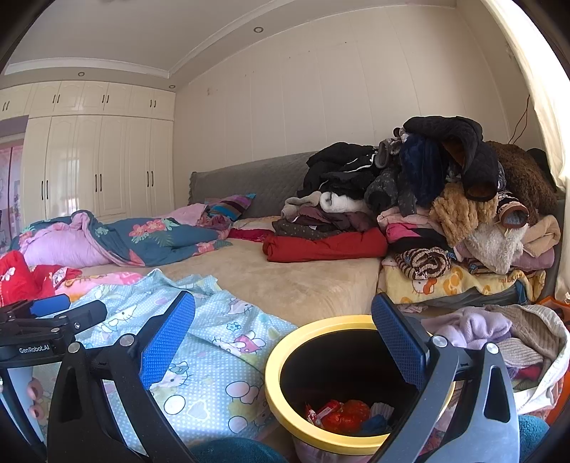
the spot at pixel (222,52) observed depth = 1.95 meters
greater camera distance (the spot at pixel (279,146), the spot at pixel (398,93)) = the spot at pixel (279,146)
depth reading for the spot at pixel (386,105) = 1.34 meters
the spot at pixel (260,153) distance from lens = 2.03 meters
the spot at pixel (138,255) camera distance = 0.87 meters
depth reading for the spot at pixel (345,391) = 0.37 meters
true distance the spot at pixel (398,93) to the spot at pixel (279,146) = 1.16 meters
